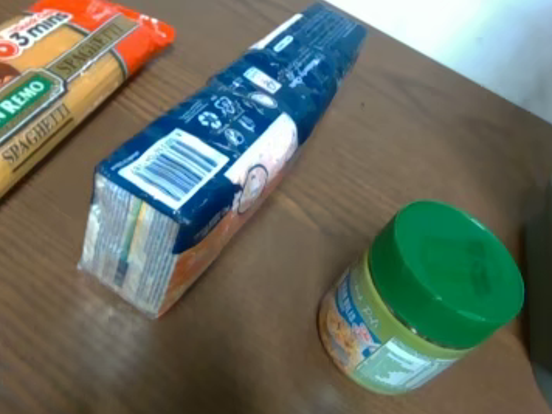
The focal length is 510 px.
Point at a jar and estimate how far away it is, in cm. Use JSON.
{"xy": [427, 300], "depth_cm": 21.1}
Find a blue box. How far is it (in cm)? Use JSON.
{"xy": [216, 160], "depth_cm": 23.5}
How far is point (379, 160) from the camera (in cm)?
40.8
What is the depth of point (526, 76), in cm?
54.8
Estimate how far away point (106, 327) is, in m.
0.240
